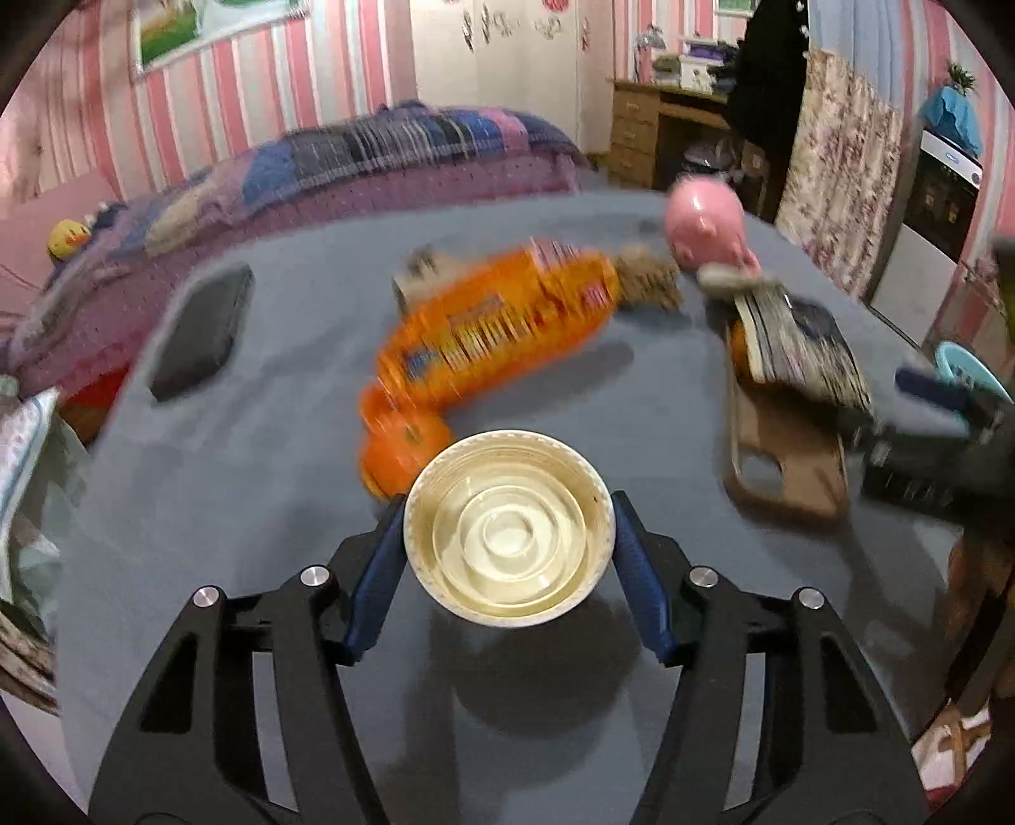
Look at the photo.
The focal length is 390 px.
> A crop window starts centred on the image; to move it farther from the brown phone case located at <773, 425>, should it slide right or left?
Left
> If you widened the canvas to add room next to the black phone located at <202, 339> on the side away from the orange snack wrapper located at <526, 308>, which edge would you extend, left or right?
Left
> If the robot pushed the black phone located at <202, 339> sideways toward the orange snack wrapper located at <526, 308>, would it push to the right or left, as seen by the camera?
Right
